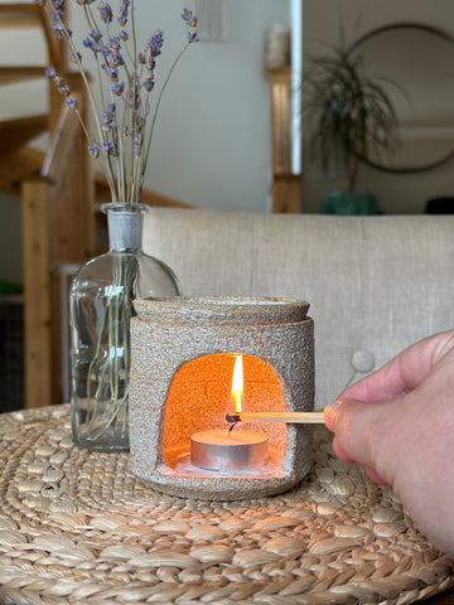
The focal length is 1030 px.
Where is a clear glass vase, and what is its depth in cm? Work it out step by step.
Pixel: (110, 329)
Edges: (90, 448), (130, 206)
Apparent span = sqrt((130 - 90)**2 + (448 - 206)**2) = 245 px
Physical span ~ 13.3 cm
Distance from the camera = focal length * physical span / apparent span = 1030 * 13.3 / 245 = 55.9 cm
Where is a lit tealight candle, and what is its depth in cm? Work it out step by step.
Pixel: (231, 440)
Edges: (221, 470), (241, 356)
Apparent span = sqrt((241 - 221)**2 + (470 - 356)**2) = 116 px
Physical span ~ 5.7 cm
Distance from the camera = focal length * physical span / apparent span = 1030 * 5.7 / 116 = 50.6 cm
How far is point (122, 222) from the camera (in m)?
0.557
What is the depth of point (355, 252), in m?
0.722
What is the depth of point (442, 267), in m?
0.714
